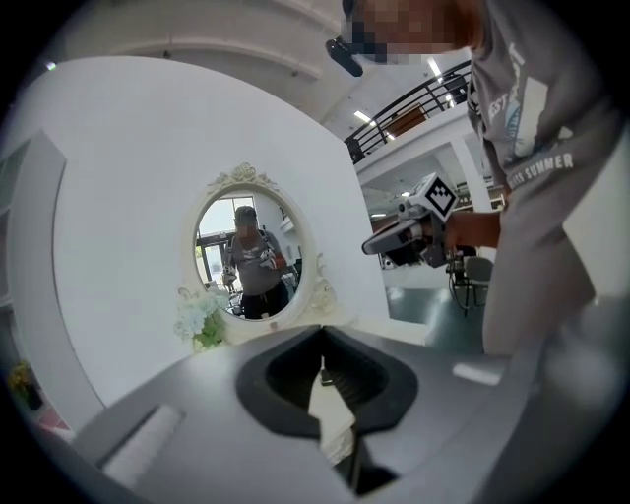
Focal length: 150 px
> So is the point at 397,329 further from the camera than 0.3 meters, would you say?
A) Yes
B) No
A
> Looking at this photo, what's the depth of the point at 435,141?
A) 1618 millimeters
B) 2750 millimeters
A
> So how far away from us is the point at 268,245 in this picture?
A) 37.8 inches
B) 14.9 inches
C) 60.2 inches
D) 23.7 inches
D
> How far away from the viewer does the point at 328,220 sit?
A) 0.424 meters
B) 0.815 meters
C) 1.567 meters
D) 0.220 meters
B
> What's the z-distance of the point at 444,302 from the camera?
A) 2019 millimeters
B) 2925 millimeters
A
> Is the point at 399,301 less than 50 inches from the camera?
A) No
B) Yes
A
